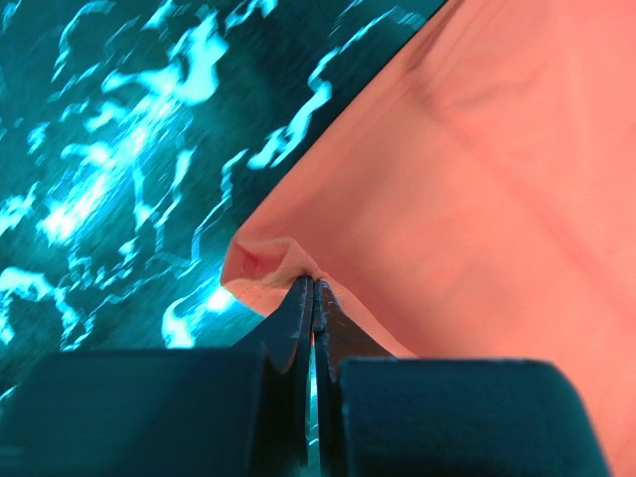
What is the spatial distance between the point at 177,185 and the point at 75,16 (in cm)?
8.2

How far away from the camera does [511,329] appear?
24.6 centimetres

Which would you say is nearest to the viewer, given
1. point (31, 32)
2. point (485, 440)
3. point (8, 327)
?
point (485, 440)

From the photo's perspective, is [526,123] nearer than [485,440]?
No

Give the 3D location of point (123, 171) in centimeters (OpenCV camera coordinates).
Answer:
(-9.5, -3.4, 18.7)

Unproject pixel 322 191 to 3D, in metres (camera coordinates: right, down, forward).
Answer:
(0.002, -0.027, 0.204)

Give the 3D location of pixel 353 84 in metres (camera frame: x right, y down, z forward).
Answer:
(0.017, -0.078, 0.191)

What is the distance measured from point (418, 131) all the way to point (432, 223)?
2.00 inches

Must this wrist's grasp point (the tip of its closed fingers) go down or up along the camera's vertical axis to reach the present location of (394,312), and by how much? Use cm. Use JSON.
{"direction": "down", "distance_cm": 2.3}

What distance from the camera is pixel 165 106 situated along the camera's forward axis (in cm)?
18.2

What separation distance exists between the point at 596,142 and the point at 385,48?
5.17 inches

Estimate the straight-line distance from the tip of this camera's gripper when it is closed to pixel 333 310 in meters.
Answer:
0.041

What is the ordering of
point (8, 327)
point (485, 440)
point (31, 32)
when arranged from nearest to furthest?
point (485, 440) → point (31, 32) → point (8, 327)

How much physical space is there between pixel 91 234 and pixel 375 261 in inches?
5.86

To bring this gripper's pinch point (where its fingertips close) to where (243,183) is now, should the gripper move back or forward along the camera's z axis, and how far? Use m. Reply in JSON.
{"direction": "forward", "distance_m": 0.048}

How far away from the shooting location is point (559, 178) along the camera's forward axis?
0.218 meters

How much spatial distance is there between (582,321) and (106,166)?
0.297m

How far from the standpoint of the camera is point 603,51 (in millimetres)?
202

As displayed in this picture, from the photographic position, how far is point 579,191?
8.71 inches

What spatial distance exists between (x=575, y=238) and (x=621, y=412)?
5.81 inches

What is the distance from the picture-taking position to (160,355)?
35mm

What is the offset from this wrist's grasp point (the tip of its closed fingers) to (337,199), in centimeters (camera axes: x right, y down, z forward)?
(1.1, -4.2, 5.7)

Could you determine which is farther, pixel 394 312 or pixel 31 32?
pixel 394 312

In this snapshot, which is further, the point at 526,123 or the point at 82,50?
the point at 526,123

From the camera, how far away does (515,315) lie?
0.798ft

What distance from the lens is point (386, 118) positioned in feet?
0.650

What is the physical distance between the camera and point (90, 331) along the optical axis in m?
0.208
